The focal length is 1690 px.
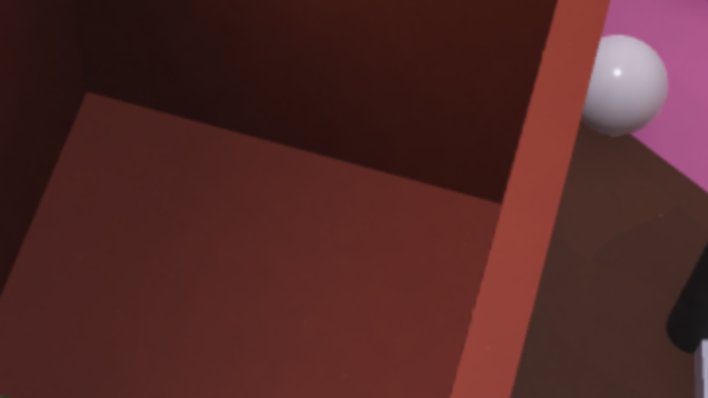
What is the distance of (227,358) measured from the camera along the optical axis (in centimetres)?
63.1

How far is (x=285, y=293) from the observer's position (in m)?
0.645

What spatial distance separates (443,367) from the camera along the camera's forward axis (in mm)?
634

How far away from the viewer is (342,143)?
0.661m

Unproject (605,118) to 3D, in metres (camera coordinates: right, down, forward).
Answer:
(0.098, -0.032, 0.664)

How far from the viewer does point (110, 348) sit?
0.631 metres

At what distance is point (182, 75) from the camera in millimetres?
650

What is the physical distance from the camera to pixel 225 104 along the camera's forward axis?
2.166 ft

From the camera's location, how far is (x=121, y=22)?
2.062 ft

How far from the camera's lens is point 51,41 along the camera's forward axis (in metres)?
0.614
